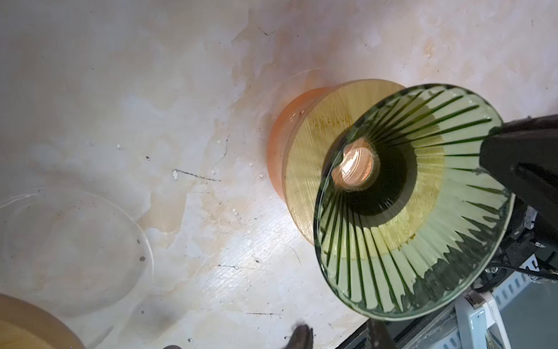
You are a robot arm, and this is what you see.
Q: For the log: distance between point (432,20) and point (75,45) (inches)? Answer in a sentence.
A: It's about 10.6 inches.
Q: For the log: distance between point (99,1) and point (377,75) (inches)? Answer in a sentence.
A: It's about 8.0 inches.
Q: For the log: distance between point (514,337) and point (417,53) (inches)? Answer in a sentence.
A: It's about 15.3 inches.
